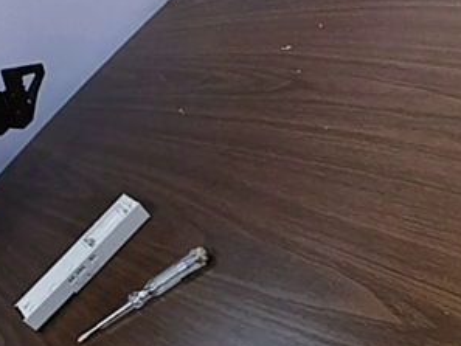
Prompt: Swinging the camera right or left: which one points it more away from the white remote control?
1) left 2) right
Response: 2

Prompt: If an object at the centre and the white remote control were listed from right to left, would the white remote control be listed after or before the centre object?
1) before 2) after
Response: 2

